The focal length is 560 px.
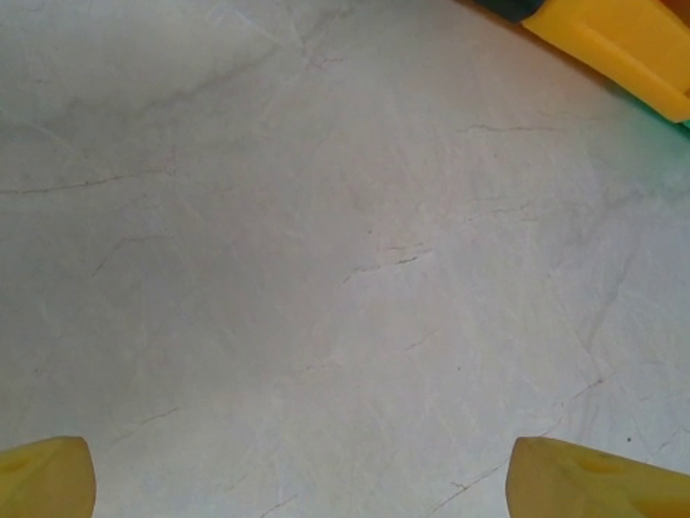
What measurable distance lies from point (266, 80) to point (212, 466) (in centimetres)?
10.3

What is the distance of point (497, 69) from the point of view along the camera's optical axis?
0.223 meters

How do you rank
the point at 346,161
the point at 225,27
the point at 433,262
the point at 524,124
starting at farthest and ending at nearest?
1. the point at 524,124
2. the point at 433,262
3. the point at 346,161
4. the point at 225,27

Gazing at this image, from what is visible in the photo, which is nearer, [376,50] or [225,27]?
[225,27]

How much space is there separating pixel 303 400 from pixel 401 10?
0.133 metres

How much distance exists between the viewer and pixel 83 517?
87mm

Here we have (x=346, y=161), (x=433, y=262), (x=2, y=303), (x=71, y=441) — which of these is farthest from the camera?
(x=433, y=262)

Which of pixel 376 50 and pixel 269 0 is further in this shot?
pixel 376 50

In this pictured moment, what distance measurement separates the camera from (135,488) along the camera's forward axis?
0.401 ft

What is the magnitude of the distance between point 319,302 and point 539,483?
0.279 feet

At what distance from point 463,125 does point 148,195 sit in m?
0.123

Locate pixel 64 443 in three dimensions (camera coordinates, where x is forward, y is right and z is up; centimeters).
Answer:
(8.2, -4.3, -2.8)

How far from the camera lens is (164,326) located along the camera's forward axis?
130mm

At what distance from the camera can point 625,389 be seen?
0.267 m

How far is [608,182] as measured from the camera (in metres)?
0.272

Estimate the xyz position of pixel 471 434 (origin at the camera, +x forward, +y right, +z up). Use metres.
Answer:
(0.197, 0.043, -0.061)

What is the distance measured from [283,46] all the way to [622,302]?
20.2 centimetres

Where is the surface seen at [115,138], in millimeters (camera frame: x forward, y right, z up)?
(125, -53, 28)

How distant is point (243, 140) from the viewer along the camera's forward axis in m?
0.148

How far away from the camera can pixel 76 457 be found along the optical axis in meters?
0.084

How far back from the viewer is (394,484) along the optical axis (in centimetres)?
17.2

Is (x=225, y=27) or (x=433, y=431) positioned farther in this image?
(x=433, y=431)

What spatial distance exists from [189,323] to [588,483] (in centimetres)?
9.2
